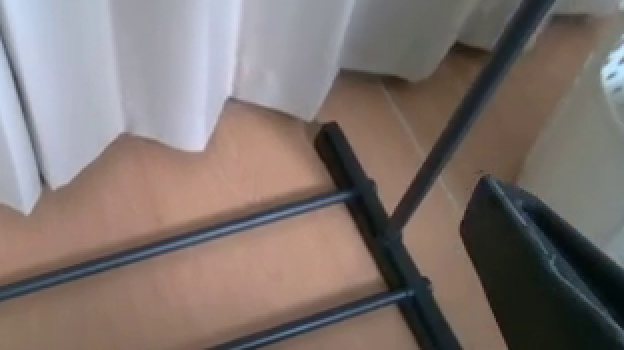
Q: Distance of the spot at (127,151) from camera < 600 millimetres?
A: No.
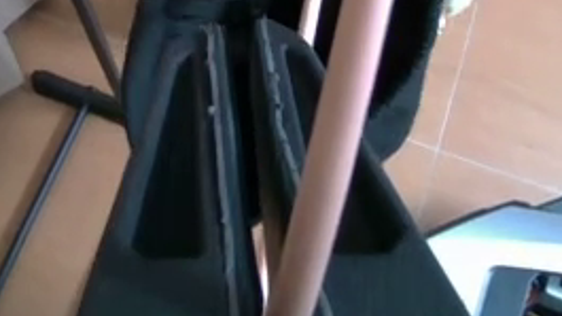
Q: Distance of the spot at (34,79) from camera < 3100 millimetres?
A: Yes.
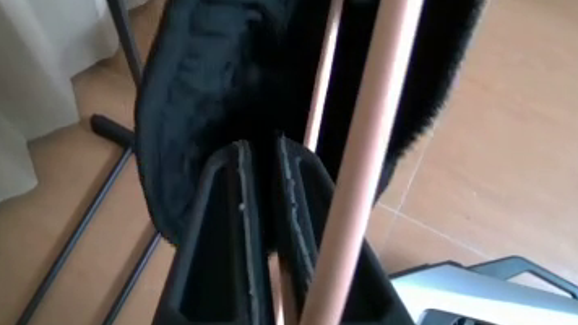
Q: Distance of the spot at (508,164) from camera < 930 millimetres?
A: No.
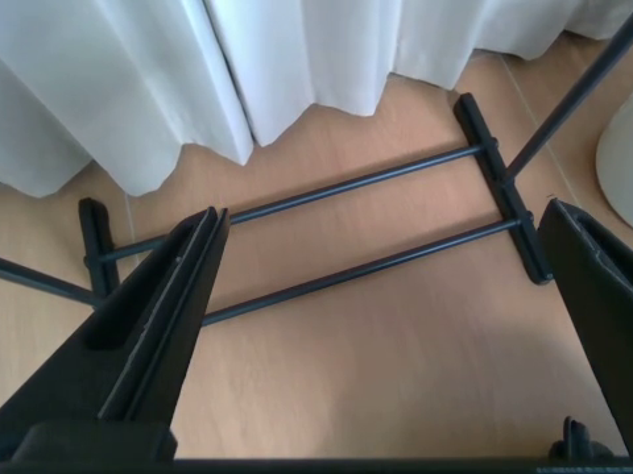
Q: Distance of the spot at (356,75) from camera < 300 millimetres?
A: No.
